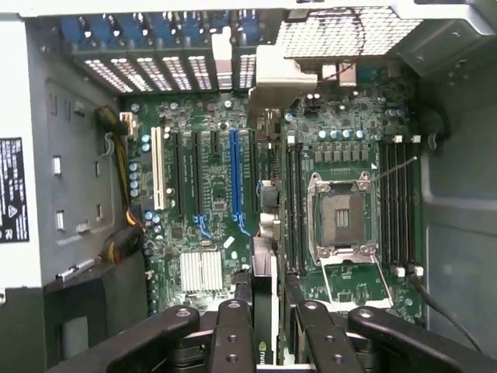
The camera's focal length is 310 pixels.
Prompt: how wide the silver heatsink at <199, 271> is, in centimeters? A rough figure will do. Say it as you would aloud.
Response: four centimetres

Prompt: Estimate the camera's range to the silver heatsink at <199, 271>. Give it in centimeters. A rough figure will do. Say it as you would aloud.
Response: thirty-three centimetres

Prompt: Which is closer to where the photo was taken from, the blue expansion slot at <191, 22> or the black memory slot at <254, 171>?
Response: the blue expansion slot

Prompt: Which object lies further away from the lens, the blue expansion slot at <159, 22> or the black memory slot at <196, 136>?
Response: the black memory slot

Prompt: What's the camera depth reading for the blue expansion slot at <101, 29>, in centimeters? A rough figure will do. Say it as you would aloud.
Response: twenty-one centimetres

